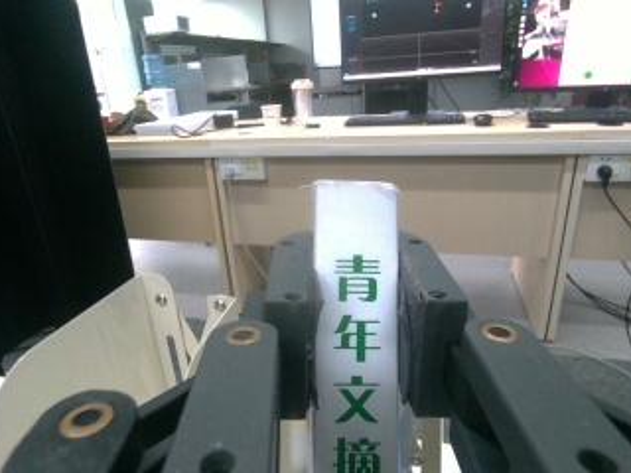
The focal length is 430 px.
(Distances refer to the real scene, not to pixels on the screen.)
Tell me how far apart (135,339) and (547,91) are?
168.8cm

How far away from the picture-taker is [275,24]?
4.237 m

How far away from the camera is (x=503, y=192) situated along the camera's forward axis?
4.482 feet

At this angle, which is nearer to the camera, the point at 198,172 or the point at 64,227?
the point at 64,227

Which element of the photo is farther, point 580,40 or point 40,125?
point 580,40

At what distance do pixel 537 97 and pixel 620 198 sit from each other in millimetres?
591

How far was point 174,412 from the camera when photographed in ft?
0.218

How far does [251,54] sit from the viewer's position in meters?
4.473

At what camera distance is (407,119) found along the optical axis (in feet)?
5.252

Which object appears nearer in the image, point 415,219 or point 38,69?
point 38,69

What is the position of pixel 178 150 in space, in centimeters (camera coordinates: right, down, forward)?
(-50.0, -31.3, 155.7)

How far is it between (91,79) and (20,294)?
2.439 ft

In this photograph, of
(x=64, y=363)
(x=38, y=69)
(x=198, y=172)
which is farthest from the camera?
(x=198, y=172)

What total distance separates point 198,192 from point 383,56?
2.915 feet

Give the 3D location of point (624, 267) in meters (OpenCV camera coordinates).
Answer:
(1.371, 0.136, 1.911)

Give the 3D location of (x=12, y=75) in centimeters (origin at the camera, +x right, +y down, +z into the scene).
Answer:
(-84.1, -44.7, 117.1)

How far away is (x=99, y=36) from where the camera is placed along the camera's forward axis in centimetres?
402.3

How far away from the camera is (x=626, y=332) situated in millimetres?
1554

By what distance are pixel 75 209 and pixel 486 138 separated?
1290 millimetres

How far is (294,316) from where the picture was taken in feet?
0.256

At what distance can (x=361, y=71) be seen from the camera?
170.9 centimetres

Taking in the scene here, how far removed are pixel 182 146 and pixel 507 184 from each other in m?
1.115

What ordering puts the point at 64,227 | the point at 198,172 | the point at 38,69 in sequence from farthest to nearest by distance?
the point at 198,172 > the point at 64,227 > the point at 38,69
